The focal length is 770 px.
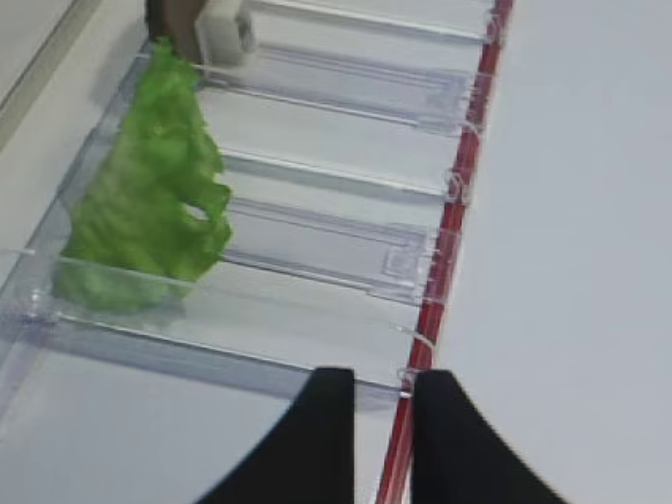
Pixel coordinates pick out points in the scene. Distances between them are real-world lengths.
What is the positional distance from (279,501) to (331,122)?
344 millimetres

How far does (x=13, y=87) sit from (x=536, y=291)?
0.934ft

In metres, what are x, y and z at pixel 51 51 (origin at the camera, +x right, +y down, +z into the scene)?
(-0.153, -0.108, 0.431)

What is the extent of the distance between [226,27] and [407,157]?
0.362 ft

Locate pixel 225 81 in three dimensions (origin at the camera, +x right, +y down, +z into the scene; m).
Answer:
(-0.060, -0.093, 0.426)

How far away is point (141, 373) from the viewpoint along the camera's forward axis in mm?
335

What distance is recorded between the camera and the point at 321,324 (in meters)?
0.345

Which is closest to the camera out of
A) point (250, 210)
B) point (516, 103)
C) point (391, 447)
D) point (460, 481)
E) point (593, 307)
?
point (460, 481)

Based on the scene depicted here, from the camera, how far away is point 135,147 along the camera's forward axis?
0.310m

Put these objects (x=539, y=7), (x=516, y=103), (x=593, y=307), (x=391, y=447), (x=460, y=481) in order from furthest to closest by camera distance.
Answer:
(x=539, y=7), (x=516, y=103), (x=593, y=307), (x=391, y=447), (x=460, y=481)

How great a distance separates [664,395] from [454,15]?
0.820ft

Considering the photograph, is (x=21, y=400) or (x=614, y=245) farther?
(x=614, y=245)

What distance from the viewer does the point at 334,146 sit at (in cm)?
40.1

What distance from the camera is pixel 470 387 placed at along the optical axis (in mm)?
327

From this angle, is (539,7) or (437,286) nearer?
(437,286)

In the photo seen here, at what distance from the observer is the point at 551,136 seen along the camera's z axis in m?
0.402

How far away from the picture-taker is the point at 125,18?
453mm

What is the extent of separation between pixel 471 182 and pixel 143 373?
0.181 m

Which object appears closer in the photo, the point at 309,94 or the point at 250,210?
the point at 250,210

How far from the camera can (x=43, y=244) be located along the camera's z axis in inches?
14.60

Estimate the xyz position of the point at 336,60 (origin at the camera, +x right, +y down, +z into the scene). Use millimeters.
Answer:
(0, -107, 434)

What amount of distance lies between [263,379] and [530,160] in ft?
0.583

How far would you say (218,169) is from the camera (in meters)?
0.295
